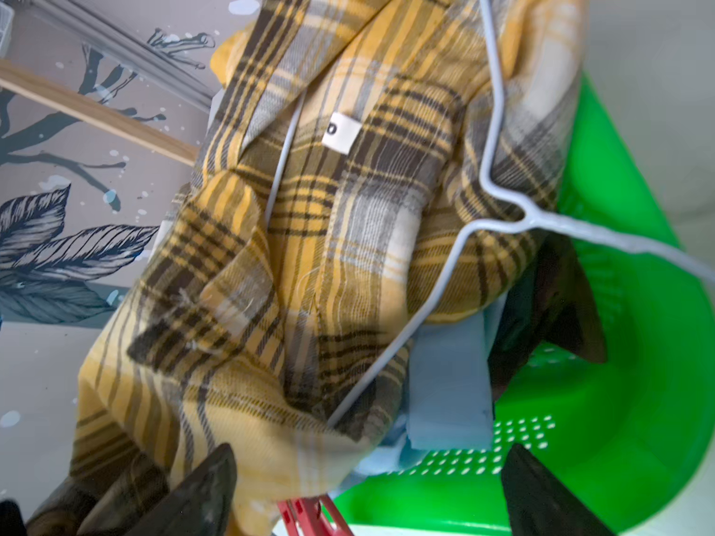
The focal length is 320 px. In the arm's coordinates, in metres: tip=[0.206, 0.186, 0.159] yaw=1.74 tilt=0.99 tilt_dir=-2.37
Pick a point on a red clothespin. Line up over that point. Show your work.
Red clothespin: at (318, 528)
Spot straight below the gripper: (456, 437)
Error right in the image ≈ -0.053 m
Error up in the image ≈ -0.038 m
Image right, in the arm's axes = (cos(yaw), sin(yaw)) = (cos(1.74), sin(1.74)) = (-0.168, 0.986)
Image up, in the arm's axes = (-sin(yaw), cos(yaw)) = (-0.986, -0.168)
Move = error right · image right + error up · image up = -0.053 · (-0.168, 0.986) + (-0.038) · (-0.986, -0.168) = (0.046, -0.046) m
Target = tip + move = (0.206, 0.186) + (0.046, -0.046) = (0.252, 0.140) m
Distance to move = √(0.046² + (-0.046)²) = 0.065 m
Already lined up (within 0.02 m)? 0.065 ≥ 0.02, so no
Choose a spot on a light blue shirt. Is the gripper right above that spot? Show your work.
Light blue shirt: at (446, 380)
Spot straight below the gripper: (456, 437)
Error right in the image ≈ -0.002 m
Error up in the image ≈ 0.022 m
Image right, in the arm's axes = (cos(yaw), sin(yaw)) = (cos(1.74), sin(1.74)) = (-0.168, 0.986)
Image up, in the arm's axes = (-sin(yaw), cos(yaw)) = (-0.986, -0.168)
Move = error right · image right + error up · image up = -0.002 · (-0.168, 0.986) + 0.022 · (-0.986, -0.168) = (-0.021, -0.006) m
Target = tip + move = (0.206, 0.186) + (-0.021, -0.006) = (0.185, 0.180) m
Distance to move = √((-0.021)² + (-0.006)²) = 0.022 m
Lined up (within 0.02 m)? 0.022 ≥ 0.02, so no
